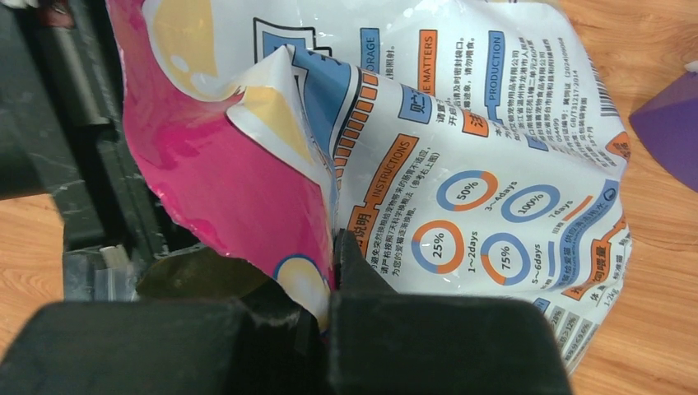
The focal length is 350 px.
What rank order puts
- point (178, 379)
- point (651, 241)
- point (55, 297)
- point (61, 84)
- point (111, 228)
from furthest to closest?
point (55, 297) > point (651, 241) > point (111, 228) > point (61, 84) > point (178, 379)

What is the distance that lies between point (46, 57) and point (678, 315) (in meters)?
0.467

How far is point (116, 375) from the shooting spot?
3.0cm

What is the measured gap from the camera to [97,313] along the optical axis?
34 millimetres

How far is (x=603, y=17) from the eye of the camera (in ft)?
1.085

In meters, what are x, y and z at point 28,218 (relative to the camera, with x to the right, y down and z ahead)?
(-0.353, 0.026, 0.390)

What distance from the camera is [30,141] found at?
0.104 meters

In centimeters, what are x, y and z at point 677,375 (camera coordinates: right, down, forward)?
(29.7, 16.2, 31.5)

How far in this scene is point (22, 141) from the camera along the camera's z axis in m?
0.105

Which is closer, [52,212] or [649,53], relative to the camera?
[649,53]

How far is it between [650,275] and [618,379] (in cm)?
10.0

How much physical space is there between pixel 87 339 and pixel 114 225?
118mm

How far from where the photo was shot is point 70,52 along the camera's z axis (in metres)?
0.101

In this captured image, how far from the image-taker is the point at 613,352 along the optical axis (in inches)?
12.66

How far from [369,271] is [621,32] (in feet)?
1.260

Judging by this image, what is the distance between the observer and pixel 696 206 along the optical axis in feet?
1.042

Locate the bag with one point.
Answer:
(477, 157)

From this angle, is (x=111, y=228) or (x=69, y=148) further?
(x=111, y=228)
